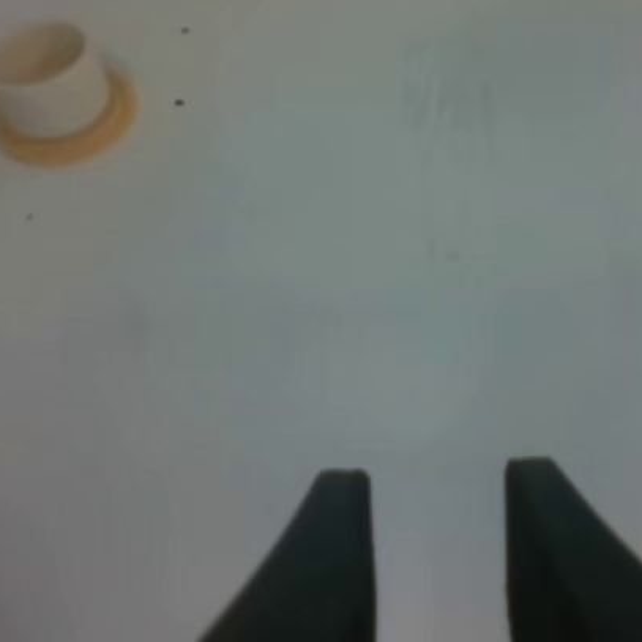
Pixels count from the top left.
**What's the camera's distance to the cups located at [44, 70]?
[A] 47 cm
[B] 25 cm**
[A]

